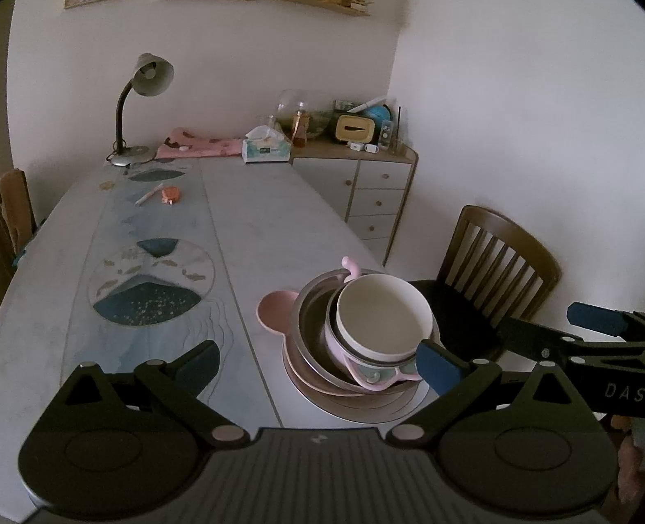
What's the straight distance from the tissue box at pixel (266, 148) over to the pink divided dish at pixel (371, 375)? Answer: 90.7 centimetres
Tell me the distance from the viewpoint to the tissue box at pixel (266, 148). Answer: 100.9 centimetres
Work out how far the white bowl at pixel (381, 318) is from the camera's viewpoint. Answer: 34.4 centimetres
Which of the two, the desk lamp at pixel (152, 77) or the pink eared plate at pixel (275, 310), is further from the camera? Answer: the desk lamp
i need the depth for the pink divided dish at pixel (371, 375) Answer: 30.2 centimetres
the spot at pixel (482, 295) vs the steel bowl at pixel (312, 324), which is further away Answer: the spot at pixel (482, 295)
